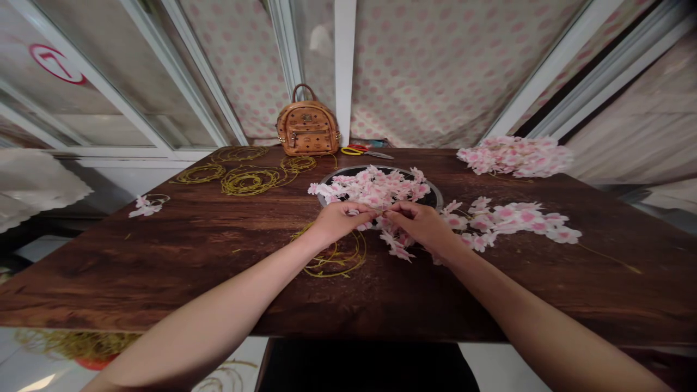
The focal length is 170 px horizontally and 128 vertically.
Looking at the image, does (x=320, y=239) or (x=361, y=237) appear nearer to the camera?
(x=320, y=239)

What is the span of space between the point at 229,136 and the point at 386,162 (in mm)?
682

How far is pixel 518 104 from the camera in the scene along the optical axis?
0.585 m

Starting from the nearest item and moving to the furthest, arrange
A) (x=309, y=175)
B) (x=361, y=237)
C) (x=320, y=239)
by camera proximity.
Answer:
(x=320, y=239) < (x=361, y=237) < (x=309, y=175)

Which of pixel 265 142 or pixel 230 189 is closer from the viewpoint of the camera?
pixel 230 189

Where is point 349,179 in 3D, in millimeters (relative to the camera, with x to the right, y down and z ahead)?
(22, -47, 426)

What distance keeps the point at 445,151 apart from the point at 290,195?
0.646 metres

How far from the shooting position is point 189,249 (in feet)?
1.006

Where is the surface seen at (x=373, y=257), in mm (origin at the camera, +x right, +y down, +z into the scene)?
(56, 145, 290)

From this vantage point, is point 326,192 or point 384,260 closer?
point 384,260

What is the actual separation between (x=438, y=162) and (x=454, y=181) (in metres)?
0.149

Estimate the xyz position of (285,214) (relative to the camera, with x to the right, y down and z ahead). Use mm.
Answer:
(-121, 61, 374)

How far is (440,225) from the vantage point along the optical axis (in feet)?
0.776

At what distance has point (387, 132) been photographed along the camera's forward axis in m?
0.767

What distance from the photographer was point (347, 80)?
511 millimetres

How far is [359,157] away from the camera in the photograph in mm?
627

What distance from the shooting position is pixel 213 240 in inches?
12.63

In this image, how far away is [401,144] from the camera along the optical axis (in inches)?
32.64

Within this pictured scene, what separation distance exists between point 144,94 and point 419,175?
101.4cm

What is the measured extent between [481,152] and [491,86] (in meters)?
0.344

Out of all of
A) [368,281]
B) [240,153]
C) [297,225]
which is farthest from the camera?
[240,153]

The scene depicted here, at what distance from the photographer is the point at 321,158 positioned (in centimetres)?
58.7

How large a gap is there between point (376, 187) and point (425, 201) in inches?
5.80
